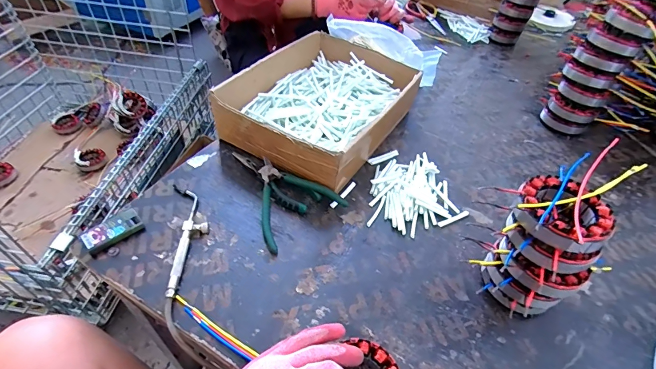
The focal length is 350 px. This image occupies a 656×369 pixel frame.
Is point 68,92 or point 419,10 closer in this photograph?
point 419,10

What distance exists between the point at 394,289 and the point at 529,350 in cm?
16.1

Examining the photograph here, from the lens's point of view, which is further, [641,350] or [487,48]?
[487,48]

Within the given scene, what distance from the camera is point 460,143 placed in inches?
25.73

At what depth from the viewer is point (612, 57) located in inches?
24.10

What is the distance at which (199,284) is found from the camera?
414 millimetres

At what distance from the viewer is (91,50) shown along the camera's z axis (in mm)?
1158

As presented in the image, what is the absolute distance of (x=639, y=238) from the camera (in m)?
0.528

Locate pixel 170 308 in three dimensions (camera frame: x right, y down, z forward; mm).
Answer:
(-175, 138, 388)

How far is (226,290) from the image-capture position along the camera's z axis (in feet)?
1.352

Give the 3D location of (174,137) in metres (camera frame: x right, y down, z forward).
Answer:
(-0.446, -0.137, 1.016)

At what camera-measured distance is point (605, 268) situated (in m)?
0.468

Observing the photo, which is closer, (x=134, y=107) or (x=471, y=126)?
(x=471, y=126)

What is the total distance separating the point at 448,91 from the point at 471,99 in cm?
5.2

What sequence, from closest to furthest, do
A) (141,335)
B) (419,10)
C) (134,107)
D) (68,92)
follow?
(141,335)
(419,10)
(134,107)
(68,92)

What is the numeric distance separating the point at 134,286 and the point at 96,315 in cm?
54.8

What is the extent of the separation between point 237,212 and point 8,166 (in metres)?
1.031

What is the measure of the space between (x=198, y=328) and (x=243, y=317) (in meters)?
0.047

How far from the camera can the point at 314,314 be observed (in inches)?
15.87

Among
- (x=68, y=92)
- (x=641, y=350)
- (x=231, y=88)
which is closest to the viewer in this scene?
(x=641, y=350)

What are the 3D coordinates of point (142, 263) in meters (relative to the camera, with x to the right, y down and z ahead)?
(-0.225, 0.096, 0.424)

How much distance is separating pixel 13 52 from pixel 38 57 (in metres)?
0.064

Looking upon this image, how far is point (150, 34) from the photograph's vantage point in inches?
43.40
